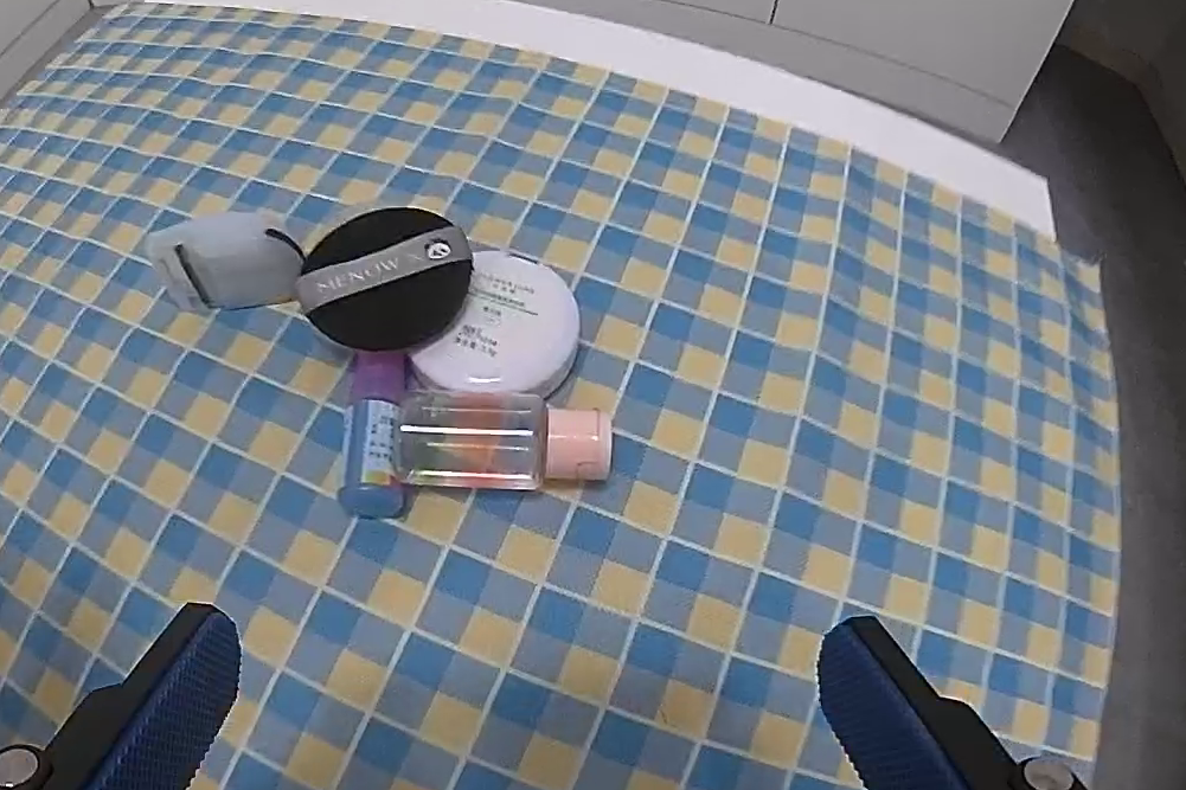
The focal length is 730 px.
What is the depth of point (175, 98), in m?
0.31
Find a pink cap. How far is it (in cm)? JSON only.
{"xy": [575, 436], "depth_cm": 20.3}
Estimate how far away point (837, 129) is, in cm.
30.1
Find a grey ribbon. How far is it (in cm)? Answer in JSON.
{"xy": [430, 249], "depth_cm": 22.3}
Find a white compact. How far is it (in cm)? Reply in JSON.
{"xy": [515, 334], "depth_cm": 22.6}
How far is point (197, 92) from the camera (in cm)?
31.6
